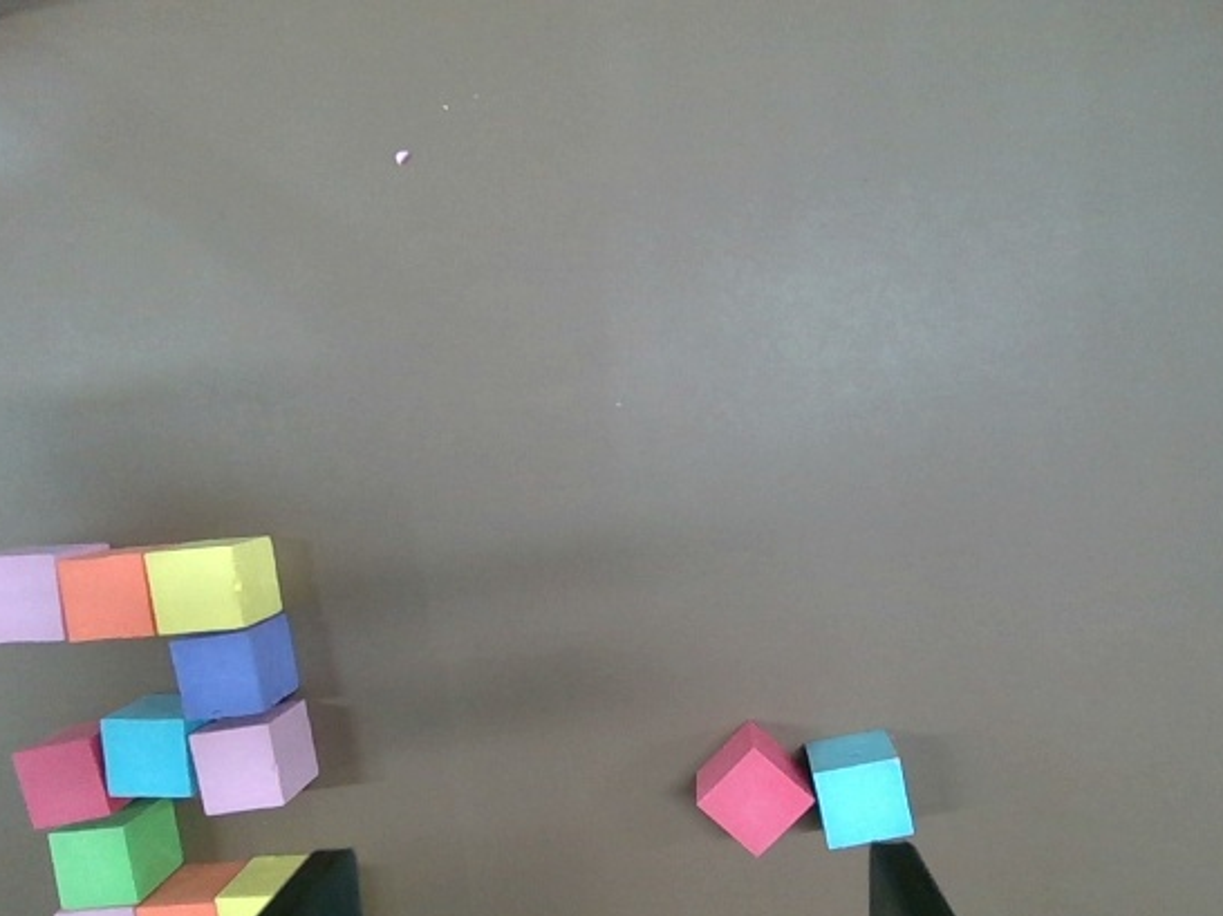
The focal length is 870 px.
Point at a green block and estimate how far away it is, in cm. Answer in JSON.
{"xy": [110, 861], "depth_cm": 62.1}
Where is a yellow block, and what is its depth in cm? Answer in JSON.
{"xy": [209, 583], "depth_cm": 59.2}
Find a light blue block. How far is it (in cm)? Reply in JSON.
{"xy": [856, 771], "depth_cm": 60.3}
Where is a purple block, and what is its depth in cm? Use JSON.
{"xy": [14, 583], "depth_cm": 59.0}
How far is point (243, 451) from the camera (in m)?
0.641
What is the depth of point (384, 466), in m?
0.639
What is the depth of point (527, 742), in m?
0.663
